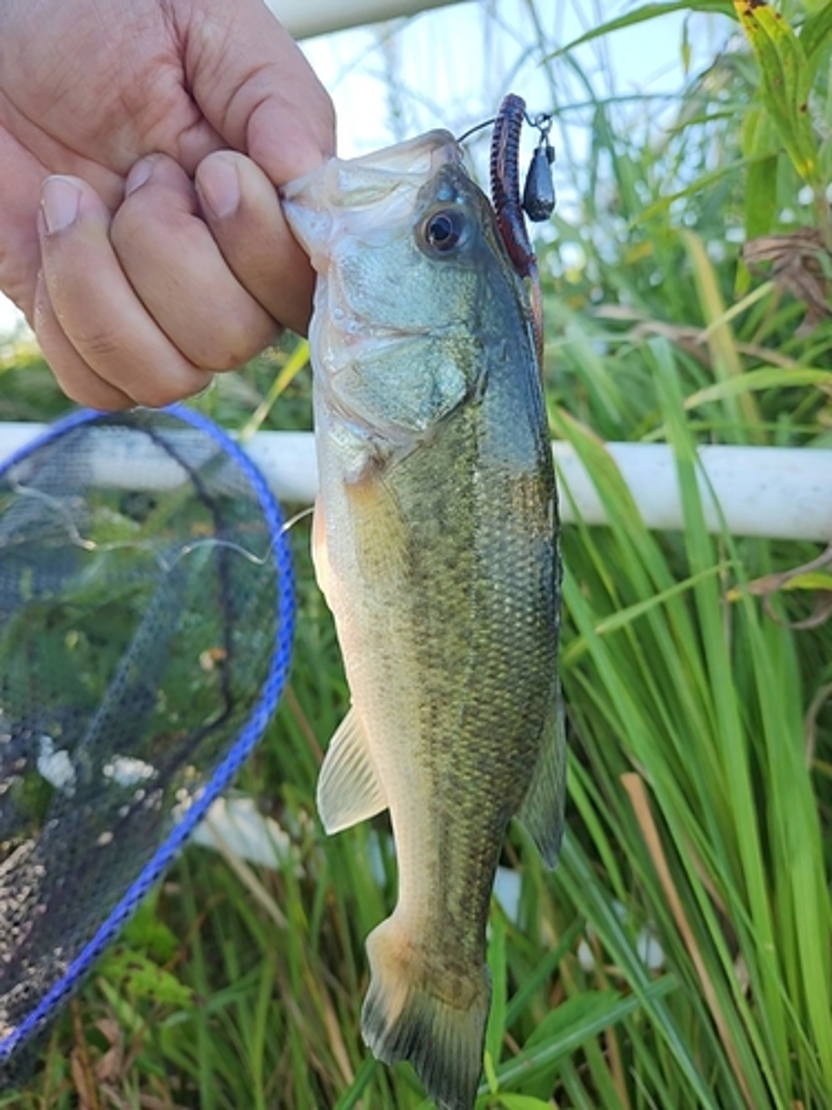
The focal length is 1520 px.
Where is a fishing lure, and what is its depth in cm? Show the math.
Position in the image: (515, 203)
Opposite edges: (513, 94), (540, 365)
Apparent span = sqrt((540 - 513)**2 + (365 - 94)**2) = 272 px
True span ~ 6.5 cm
Depth = focal length * true span / apparent span = 1520 * 6.5 / 272 = 36.3 cm
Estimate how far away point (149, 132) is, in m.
0.41
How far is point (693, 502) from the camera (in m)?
0.46
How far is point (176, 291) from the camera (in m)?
0.37
